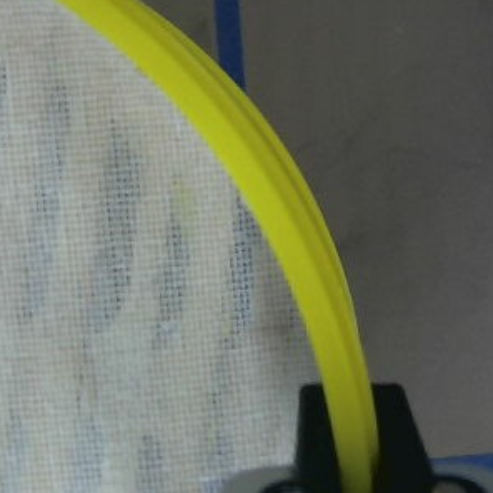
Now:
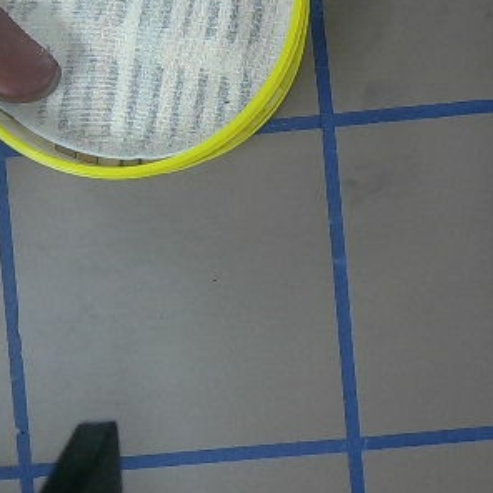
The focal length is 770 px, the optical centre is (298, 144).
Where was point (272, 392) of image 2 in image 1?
out of view
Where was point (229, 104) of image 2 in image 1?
out of view
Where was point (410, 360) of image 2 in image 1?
out of view
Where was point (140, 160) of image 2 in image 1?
out of view
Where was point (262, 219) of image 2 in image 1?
out of view
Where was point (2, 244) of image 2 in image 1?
out of view
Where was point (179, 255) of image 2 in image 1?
out of view
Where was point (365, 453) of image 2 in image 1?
out of view
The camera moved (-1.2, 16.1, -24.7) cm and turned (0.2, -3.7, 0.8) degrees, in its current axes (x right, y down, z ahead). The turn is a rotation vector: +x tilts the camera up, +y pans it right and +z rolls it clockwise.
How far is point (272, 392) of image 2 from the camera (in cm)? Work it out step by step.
In image 1: out of view, so can't triangulate
Depth by eye ≈ 56.7 cm
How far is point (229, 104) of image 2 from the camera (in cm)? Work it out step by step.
In image 1: out of view, so can't triangulate
Depth by eye ≈ 47.7 cm
